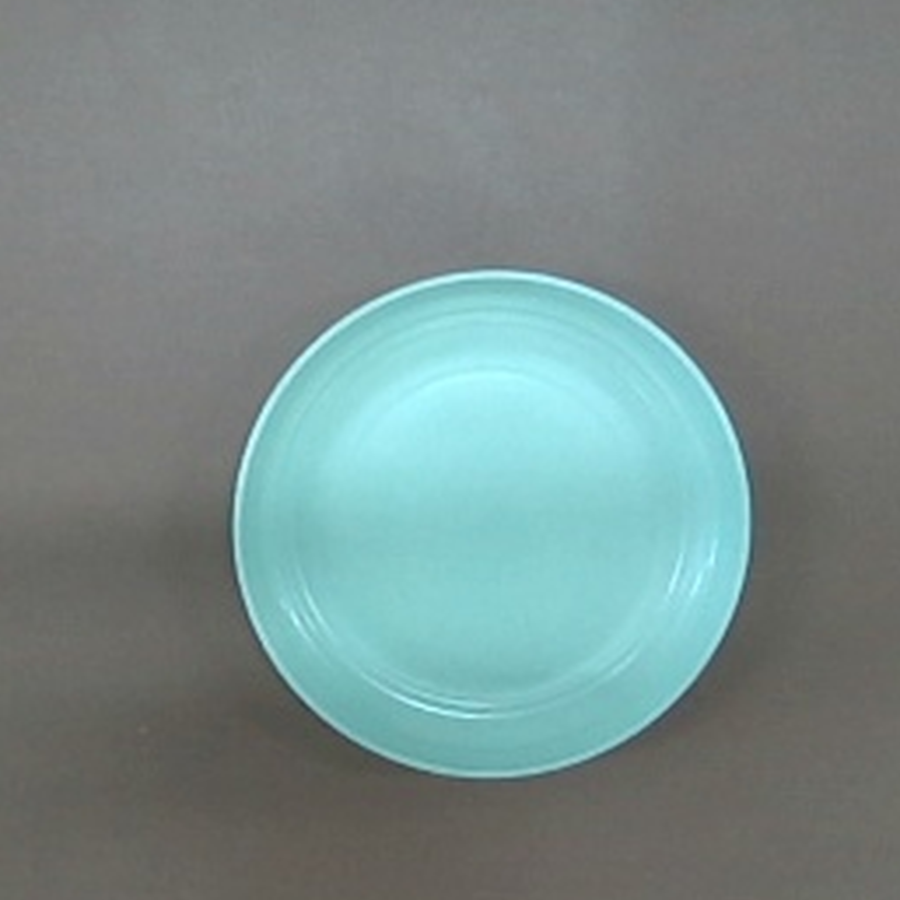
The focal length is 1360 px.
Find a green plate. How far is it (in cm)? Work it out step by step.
Location: (488, 485)
Edges: (236, 525), (747, 525)
Apparent size = 747 − 236 = 511 px
Physical size ≈ 19.7 cm
Distance from the camera = focal length × physical size ÷ apparent size = 1360 × 19.7 ÷ 511 = 52.4 cm
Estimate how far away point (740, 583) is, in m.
0.52
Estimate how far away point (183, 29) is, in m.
0.52
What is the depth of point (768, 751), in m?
0.56
